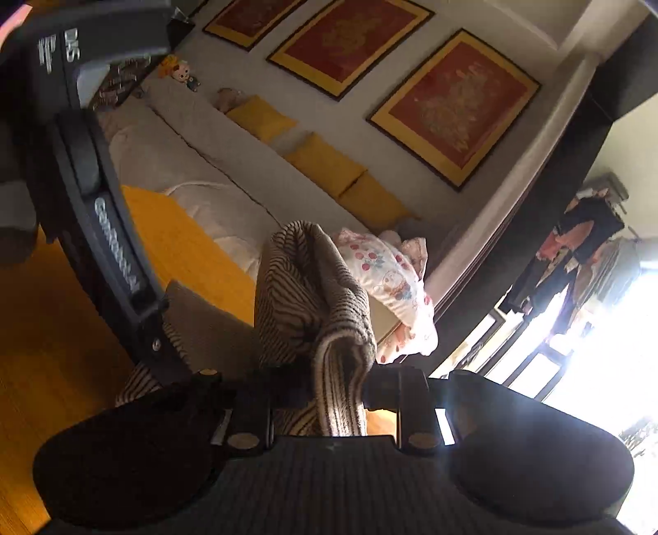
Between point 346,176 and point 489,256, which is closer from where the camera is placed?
point 489,256

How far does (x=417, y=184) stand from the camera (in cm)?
164.0

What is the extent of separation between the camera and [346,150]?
169.7 centimetres

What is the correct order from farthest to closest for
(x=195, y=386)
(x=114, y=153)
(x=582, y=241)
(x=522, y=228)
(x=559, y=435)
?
(x=582, y=241)
(x=522, y=228)
(x=114, y=153)
(x=195, y=386)
(x=559, y=435)

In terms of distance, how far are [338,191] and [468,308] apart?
2.969 ft

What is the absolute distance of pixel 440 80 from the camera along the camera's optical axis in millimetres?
1563

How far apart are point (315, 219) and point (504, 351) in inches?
129.11

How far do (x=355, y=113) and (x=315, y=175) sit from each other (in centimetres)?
49.5

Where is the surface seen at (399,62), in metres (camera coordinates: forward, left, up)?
(1.604, -0.429, 1.408)

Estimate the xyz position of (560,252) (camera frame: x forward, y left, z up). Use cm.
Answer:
(212.9, -196.2, 22.5)

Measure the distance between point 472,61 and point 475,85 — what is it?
0.21 m

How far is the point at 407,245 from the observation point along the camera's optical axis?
1021 mm

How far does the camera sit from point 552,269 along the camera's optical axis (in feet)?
7.06

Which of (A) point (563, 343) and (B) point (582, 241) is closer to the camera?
(B) point (582, 241)

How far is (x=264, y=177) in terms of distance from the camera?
1580 mm

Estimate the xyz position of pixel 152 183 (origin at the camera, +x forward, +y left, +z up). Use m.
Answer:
(0.953, 0.671, 0.353)

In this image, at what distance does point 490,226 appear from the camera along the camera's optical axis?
109.9cm

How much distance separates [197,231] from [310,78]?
5.740 feet

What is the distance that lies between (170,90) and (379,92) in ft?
4.78

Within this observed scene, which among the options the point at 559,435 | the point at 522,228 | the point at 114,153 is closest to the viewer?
the point at 559,435

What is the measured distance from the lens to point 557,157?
111.8 centimetres

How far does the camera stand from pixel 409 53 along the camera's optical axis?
1.58 metres

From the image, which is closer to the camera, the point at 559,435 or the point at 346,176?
the point at 559,435
